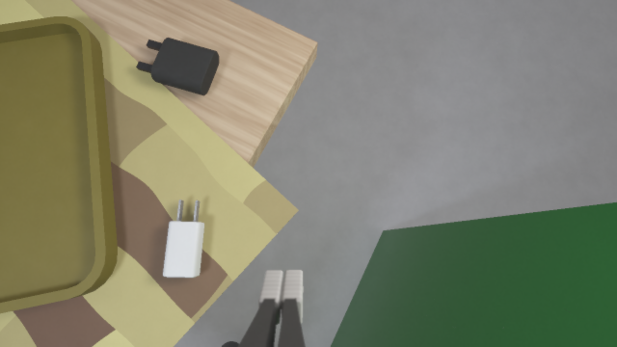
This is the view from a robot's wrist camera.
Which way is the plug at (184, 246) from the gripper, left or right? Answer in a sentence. To line up with the plug at (184, 246), the gripper must shift left.
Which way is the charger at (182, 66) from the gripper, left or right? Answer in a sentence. To line up with the charger at (182, 66), the gripper must shift left.
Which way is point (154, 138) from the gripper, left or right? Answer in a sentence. To line up with point (154, 138), the gripper must shift left.
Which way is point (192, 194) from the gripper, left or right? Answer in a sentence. To line up with point (192, 194), the gripper must shift left.
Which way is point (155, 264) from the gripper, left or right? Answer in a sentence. To line up with point (155, 264), the gripper must shift left.
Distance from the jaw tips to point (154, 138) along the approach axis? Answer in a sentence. The approach depth from the fingertips to point (154, 138) is about 15.3 centimeters.
